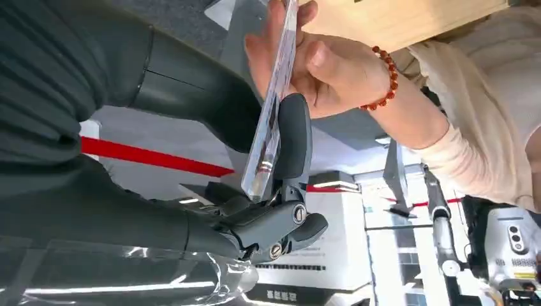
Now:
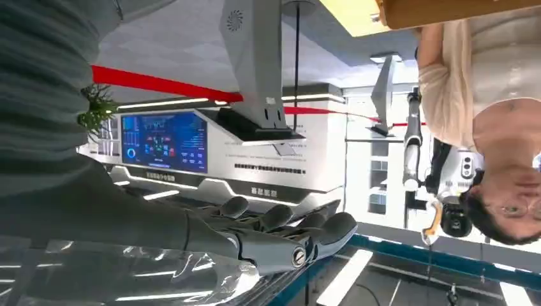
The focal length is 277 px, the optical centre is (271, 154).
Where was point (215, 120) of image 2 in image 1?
[203, 195]
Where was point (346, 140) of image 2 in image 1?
[366, 229]
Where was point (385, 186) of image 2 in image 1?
[420, 282]
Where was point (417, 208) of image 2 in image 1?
[468, 304]
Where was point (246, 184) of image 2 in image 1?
[261, 287]
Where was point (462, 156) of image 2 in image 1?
[506, 225]
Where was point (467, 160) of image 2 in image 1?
[514, 230]
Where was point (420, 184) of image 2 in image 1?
[463, 266]
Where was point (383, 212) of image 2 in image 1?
out of view
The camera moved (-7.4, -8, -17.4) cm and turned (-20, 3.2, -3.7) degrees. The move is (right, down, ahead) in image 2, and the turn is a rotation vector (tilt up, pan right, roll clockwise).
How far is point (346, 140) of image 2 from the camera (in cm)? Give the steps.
Same point in image 1: (366, 229)
Lens distortion: small
Corrected for the turn = (366, 229) rotated by (20, -3.2, 3.7) degrees = (344, 135)
Parallax in y = 135 − 140 = -5 px, too small to triangulate
Depth ≈ 545.4 cm
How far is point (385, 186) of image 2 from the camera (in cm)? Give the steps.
Same point in image 1: (420, 282)
Lens distortion: small
Corrected for the turn = (420, 282) rotated by (20, -3.2, 3.7) degrees = (383, 183)
Parallax in y = 183 − 186 = -3 px, too small to triangulate
Depth ≈ 506.4 cm
